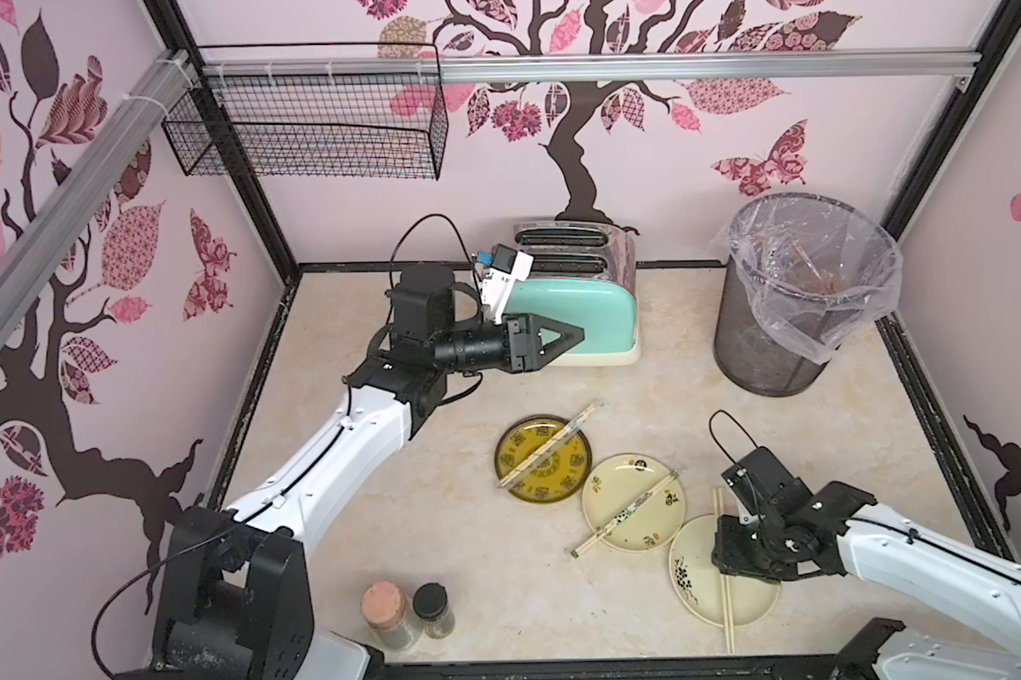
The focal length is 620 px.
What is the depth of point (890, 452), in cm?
98.0
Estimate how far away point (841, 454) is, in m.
0.978
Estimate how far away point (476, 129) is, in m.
1.053
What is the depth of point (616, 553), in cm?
86.9
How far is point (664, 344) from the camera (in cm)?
112.7
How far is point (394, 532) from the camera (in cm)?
89.9
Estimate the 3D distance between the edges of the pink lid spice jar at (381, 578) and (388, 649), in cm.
10.0
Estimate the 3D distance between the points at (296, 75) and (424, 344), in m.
0.550
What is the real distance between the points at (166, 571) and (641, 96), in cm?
89.9
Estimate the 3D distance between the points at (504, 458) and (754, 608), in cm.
41.1
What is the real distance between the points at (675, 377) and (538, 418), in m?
0.250
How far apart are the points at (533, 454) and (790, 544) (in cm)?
42.9
